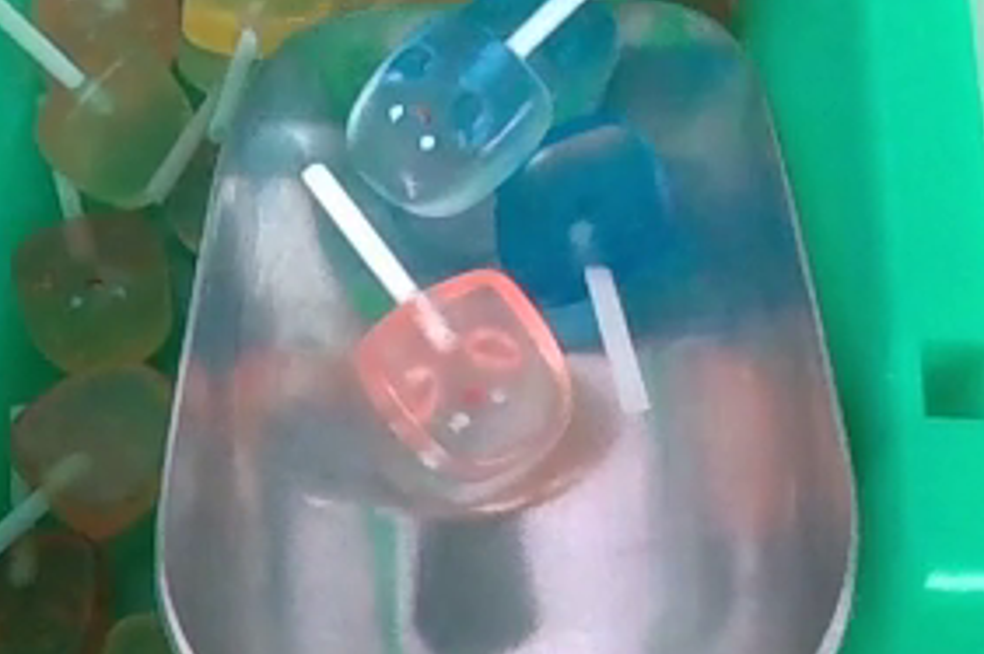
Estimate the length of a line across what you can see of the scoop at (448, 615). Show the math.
Actual size ≈ 5.6 cm
Edge pixels: (162, 615), (845, 615)
Size in the image = 845 − 162 = 683 px
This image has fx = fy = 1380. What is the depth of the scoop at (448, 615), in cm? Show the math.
Depth = focal length × actual size / size in the image = 1380 × 5.6 / 683 = 11.3 cm
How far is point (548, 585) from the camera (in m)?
0.116
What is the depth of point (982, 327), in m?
0.111
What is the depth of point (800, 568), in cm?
11.0
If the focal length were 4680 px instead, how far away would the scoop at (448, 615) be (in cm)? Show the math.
Depth = focal length × actual size / size in the image = 4680 × 5.6 / 683 = 38.4 cm
